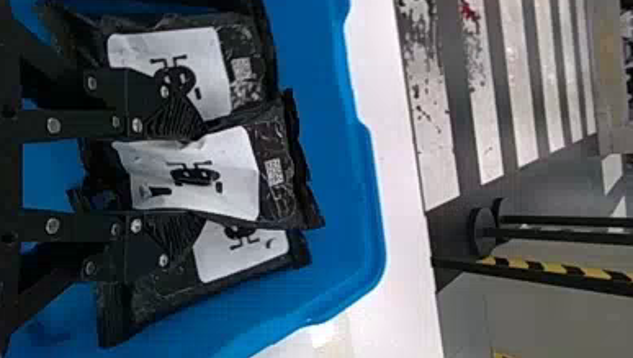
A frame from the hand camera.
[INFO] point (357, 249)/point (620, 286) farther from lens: Point (620, 286).
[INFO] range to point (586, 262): 6.5 feet.
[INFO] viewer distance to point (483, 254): 7.4 feet.
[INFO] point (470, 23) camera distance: 7.6 feet.
